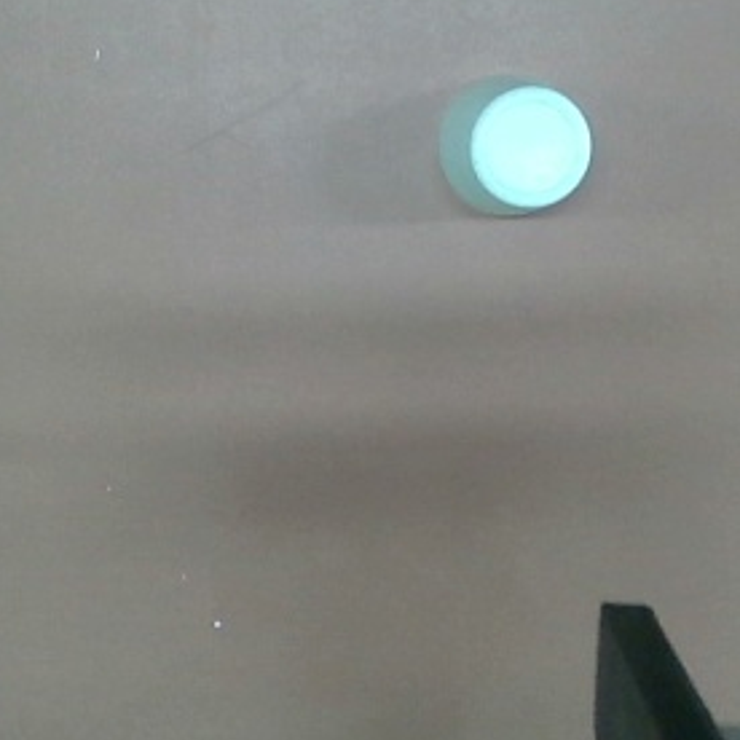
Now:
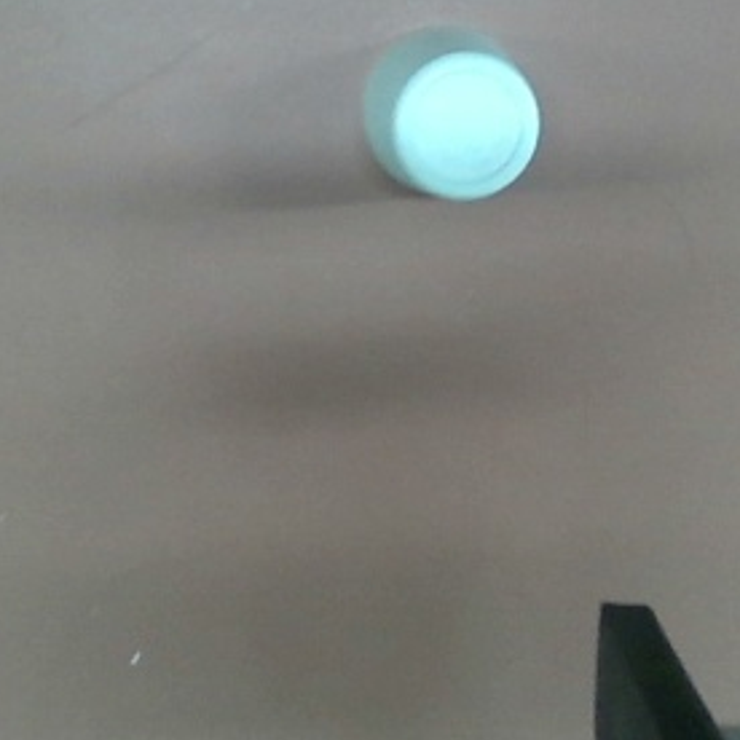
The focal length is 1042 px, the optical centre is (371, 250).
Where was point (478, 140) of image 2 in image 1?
[540, 159]
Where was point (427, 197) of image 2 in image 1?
[492, 215]
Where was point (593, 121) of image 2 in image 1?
[634, 158]
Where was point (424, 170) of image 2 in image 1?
[493, 184]
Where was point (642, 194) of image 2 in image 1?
[675, 222]
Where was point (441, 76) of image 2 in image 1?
[510, 105]
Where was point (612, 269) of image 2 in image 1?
[649, 286]
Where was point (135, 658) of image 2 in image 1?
[217, 624]
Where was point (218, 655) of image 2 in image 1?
[291, 625]
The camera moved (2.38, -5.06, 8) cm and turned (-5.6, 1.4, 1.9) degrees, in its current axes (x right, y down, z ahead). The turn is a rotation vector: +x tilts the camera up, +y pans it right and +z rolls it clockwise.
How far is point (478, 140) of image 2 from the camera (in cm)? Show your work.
Same point in image 1: (540, 159)
Lens distortion: small
Corrected for the turn = (540, 159) rotated by (5.6, -1.4, -1.9) degrees = (511, 50)
Disparity in y = 50 - 140 = -90 px
Pixels from centre = 50 - 250 = -200 px
Depth = (focal length * move down - pixels from centre * move ahead) / disparity = (1042 * (-5.06) - (-200) * 8) / (-90) = (-5272.52 - (-1600)) / (-90) = -3672.52 / (-90) = 40.8 cm
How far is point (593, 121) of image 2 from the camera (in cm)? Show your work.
Same point in image 1: (634, 158)
Lens distortion: small
Corrected for the turn = (634, 158) rotated by (5.6, -1.4, -1.9) degrees = (606, 47)
Disparity in y = 47 - 121 = -74 px
Pixels from centre = 47 - 250 = -203 px
Depth = (focal length * move down - pixels from centre * move ahead) / disparity = (1042 * (-5.06) - (-203) * 8) / (-74) = (-5272.52 - (-1624)) / (-74) = -3648.52 / (-74) = 49.3 cm
